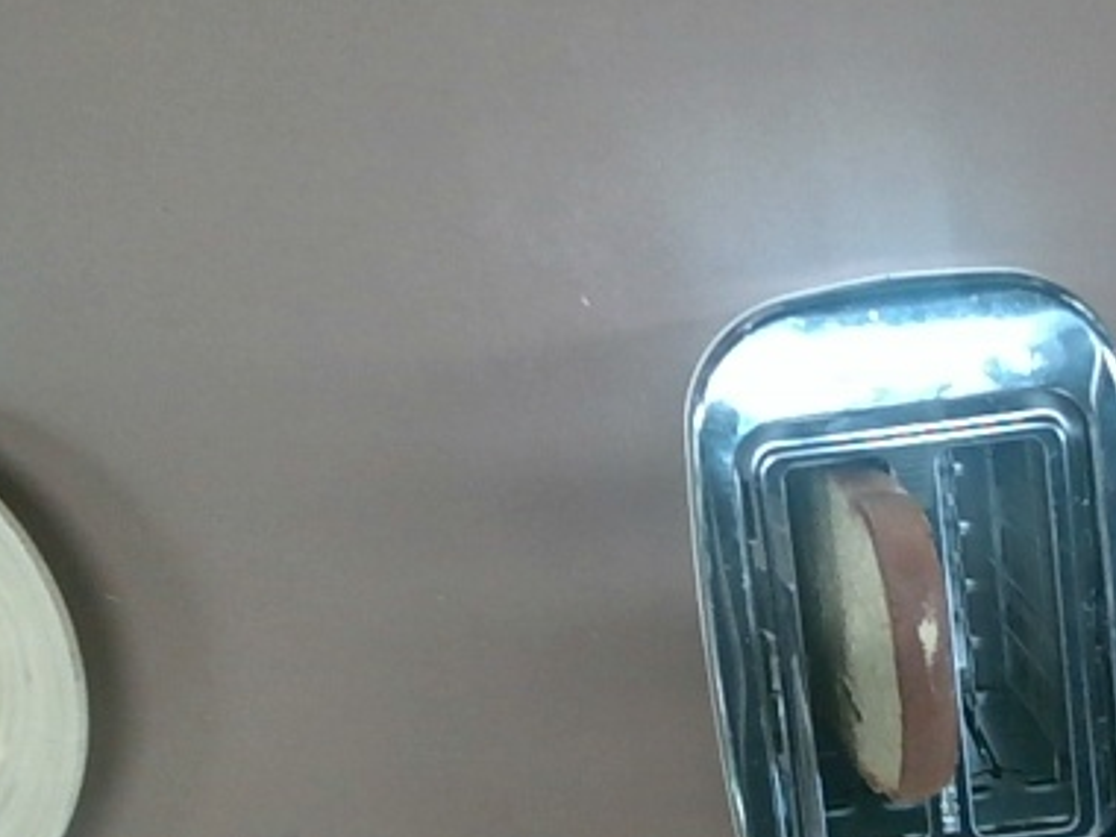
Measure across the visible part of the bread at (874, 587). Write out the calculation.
Real size ≈ 10.9 cm
Opposite edges: (864, 465), (894, 801)
Apparent size = √((894 - 864)² + (801 - 465)²) = 337 px
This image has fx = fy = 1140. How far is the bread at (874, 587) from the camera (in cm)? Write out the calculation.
Depth = focal length · real size / apparent size = 1140 · 10.9 / 337 = 36.9 cm
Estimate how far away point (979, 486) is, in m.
0.48
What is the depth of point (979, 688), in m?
0.47
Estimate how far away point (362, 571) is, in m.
0.58
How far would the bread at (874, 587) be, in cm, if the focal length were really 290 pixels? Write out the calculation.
Depth = focal length · real size / apparent size = 290 · 10.9 / 337 = 9.4 cm
